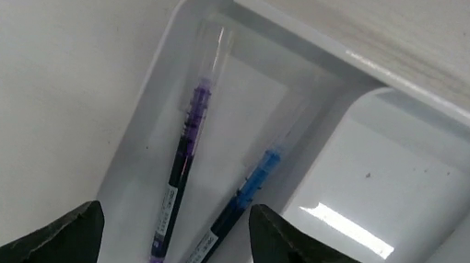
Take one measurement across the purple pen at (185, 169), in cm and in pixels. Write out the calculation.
Actual span ≈ 12.8 cm
Endpoints: (167, 252), (218, 23)
Span in the image = sqrt((218 - 167)^2 + (252 - 23)^2) = 235 px
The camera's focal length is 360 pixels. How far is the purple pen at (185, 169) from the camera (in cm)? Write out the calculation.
Distance from the camera = focal length * actual span / span in the image = 360 * 12.8 / 235 = 19.6 cm
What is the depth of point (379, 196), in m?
0.173
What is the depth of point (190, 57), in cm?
17.8
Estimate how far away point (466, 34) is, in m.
0.149
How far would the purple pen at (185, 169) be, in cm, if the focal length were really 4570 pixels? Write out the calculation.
Distance from the camera = focal length * actual span / span in the image = 4570 * 12.8 / 235 = 248.9 cm
